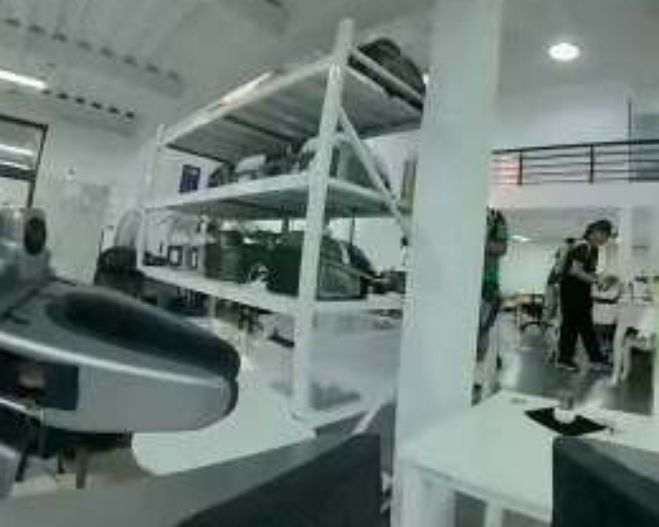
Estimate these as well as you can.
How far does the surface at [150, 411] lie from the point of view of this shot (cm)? 15.9 centimetres
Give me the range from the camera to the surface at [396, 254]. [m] 5.471 metres
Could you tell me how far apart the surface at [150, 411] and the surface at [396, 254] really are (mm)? 5411 millimetres
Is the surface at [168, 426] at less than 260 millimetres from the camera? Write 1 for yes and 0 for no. 1
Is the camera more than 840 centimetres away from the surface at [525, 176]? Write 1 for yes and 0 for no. 0
